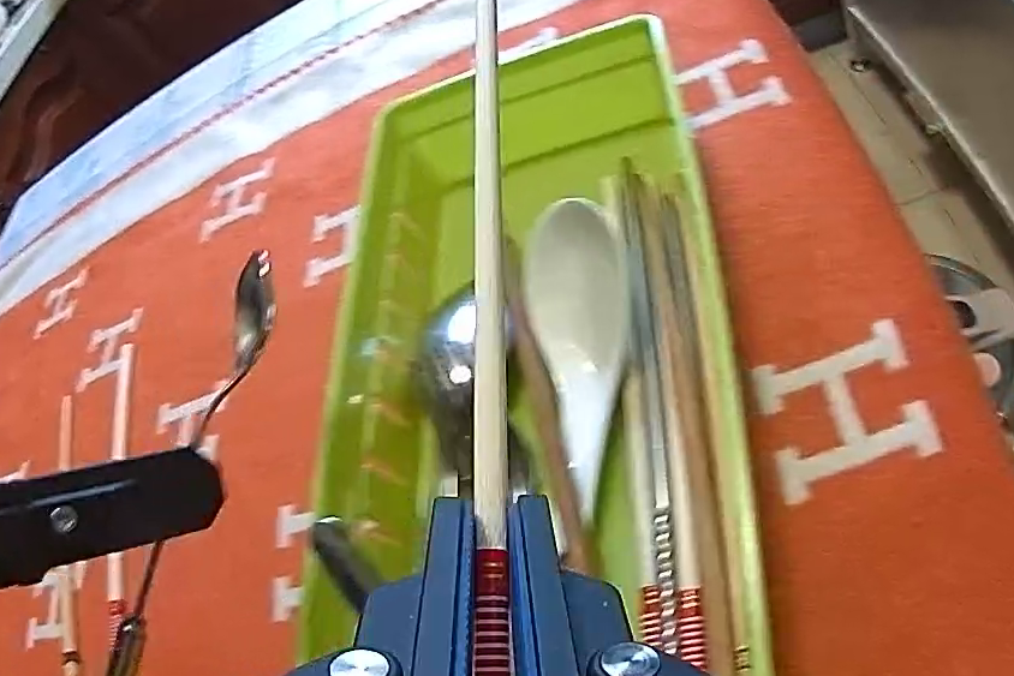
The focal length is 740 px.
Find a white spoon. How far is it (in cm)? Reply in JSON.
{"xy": [573, 252], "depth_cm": 23.9}
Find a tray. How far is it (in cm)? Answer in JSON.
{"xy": [594, 101], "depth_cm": 28.6}
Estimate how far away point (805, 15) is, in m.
1.081
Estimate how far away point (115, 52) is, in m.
1.013
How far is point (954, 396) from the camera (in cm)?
18.2
